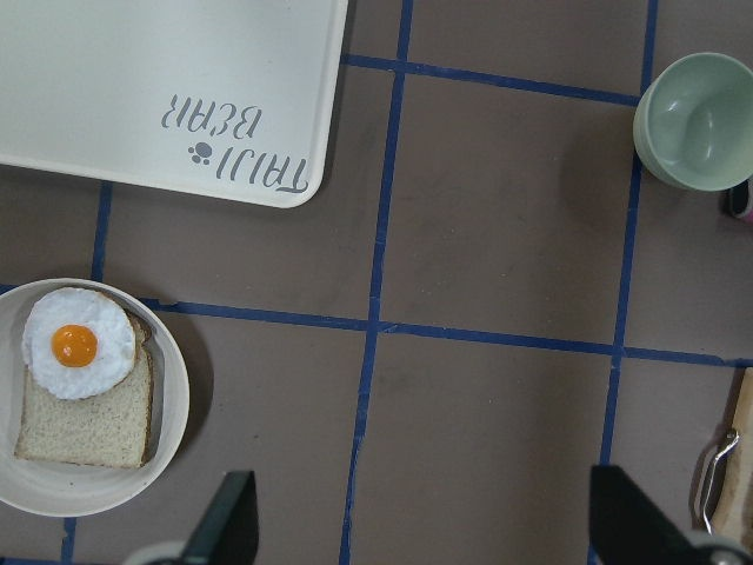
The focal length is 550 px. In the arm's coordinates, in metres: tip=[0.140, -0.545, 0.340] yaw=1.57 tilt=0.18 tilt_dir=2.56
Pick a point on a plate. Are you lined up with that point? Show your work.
Plate: at (48, 489)
Spot straight below the gripper: (356, 362)
Error right in the picture ≈ -0.266 m
Error up in the picture ≈ -0.101 m
Picture right, in the arm's axes = (cos(yaw), sin(yaw)) = (cos(1.57), sin(1.57)) = (0.001, 1.000)
Picture up, in the arm's axes = (-sin(yaw), cos(yaw)) = (-1.000, 0.001)
Move = error right × picture right + error up × picture up = -0.266 × (0.001, 1.000) + (-0.101) × (-1.000, 0.001) = (0.101, -0.266) m
New position = tip + move = (0.140, -0.545) + (0.101, -0.266) = (0.241, -0.811) m
Length of the move = √(0.101² + (-0.266)²) = 0.285 m
Lined up (within 0.02 m)? 0.285 ≥ 0.02, so no
